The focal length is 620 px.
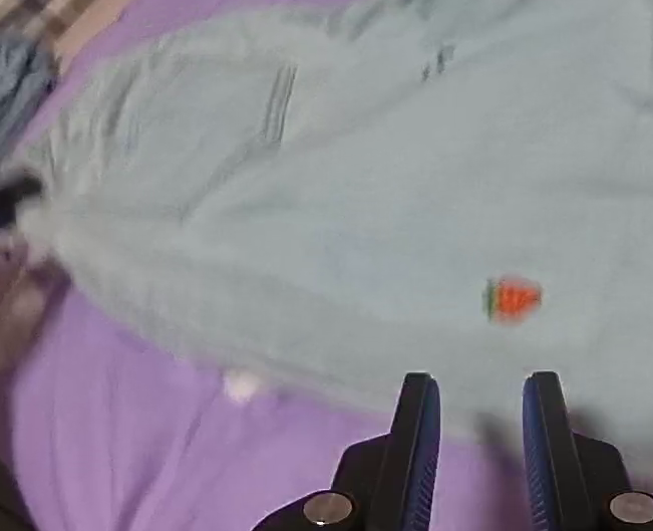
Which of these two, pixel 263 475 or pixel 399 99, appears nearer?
pixel 263 475

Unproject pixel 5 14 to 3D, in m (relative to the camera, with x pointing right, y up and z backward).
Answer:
(-0.411, 0.286, -0.641)

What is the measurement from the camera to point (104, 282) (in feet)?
0.904

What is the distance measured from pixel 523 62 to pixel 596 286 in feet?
0.311

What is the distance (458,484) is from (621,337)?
0.058 m

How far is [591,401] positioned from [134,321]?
19.4cm

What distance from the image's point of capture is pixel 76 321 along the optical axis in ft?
0.981

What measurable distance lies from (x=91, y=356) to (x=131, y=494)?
81 millimetres

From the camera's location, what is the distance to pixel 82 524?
22.3 centimetres

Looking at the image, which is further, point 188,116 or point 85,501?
point 188,116

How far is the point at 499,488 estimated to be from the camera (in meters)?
0.146

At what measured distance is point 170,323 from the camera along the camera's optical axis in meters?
0.247

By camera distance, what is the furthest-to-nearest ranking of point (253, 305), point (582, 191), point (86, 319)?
point (86, 319), point (253, 305), point (582, 191)

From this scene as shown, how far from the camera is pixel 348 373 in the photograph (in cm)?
19.0

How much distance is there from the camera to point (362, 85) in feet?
0.834

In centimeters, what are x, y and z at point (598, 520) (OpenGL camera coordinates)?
(3.5, -3.5, -7.3)

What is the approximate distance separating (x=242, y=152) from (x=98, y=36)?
1.318 ft

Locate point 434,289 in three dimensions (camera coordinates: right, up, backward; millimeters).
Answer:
(33, -7, -187)

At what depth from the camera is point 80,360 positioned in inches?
11.01

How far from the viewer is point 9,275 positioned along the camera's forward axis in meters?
0.376

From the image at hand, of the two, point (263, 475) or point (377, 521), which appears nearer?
point (377, 521)

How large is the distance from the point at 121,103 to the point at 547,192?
0.253 meters

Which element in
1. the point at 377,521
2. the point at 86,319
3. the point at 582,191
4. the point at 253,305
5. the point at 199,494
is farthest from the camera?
the point at 86,319
